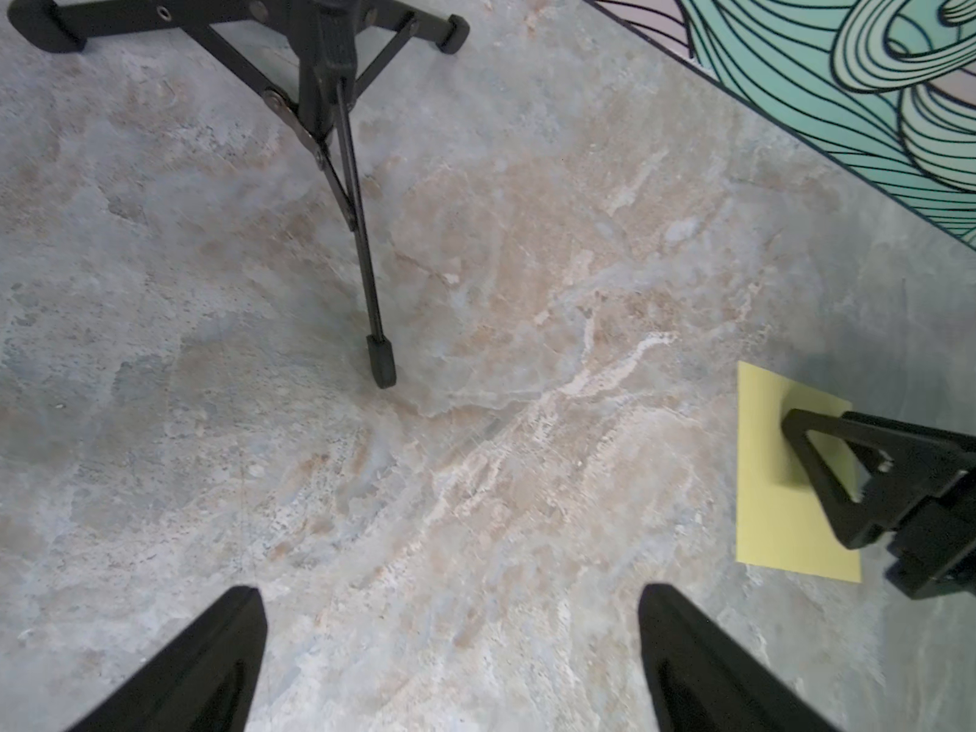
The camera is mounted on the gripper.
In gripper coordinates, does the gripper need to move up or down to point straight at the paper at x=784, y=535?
down
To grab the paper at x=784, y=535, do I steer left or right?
right
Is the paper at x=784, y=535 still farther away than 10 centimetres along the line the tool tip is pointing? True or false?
true
